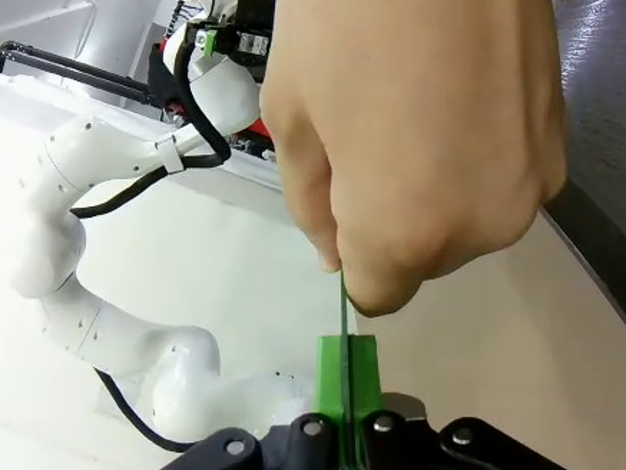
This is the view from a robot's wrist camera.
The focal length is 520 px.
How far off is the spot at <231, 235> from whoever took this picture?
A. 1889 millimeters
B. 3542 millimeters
A
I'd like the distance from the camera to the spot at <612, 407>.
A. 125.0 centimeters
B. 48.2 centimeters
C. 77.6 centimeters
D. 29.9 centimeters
D
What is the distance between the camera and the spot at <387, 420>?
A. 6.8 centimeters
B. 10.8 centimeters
B
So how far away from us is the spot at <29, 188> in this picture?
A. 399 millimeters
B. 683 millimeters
B
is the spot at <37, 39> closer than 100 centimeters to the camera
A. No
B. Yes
A
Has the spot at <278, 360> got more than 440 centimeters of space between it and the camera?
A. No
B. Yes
A
